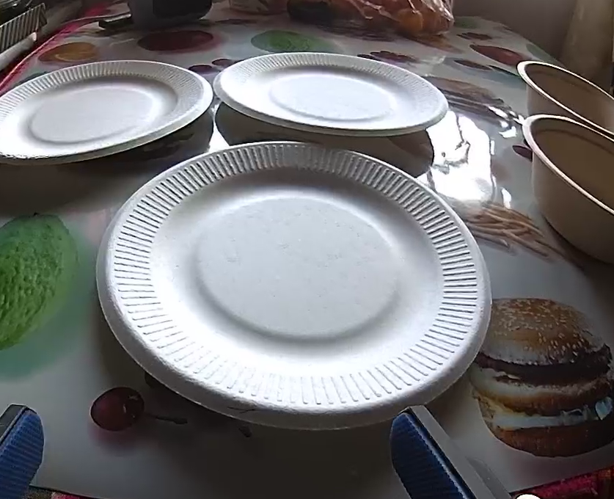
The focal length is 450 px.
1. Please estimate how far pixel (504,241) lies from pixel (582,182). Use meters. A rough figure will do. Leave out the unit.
0.12
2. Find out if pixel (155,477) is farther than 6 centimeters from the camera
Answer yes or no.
yes
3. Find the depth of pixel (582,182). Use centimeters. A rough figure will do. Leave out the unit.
29
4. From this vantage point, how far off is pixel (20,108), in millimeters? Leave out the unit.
286
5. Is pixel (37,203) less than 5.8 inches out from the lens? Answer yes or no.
no
